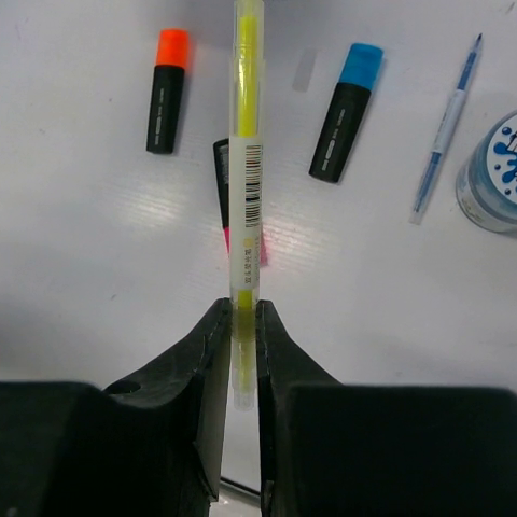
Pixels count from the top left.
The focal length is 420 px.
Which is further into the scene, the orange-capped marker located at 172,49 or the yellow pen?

orange-capped marker

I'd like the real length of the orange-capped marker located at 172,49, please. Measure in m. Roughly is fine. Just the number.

0.11

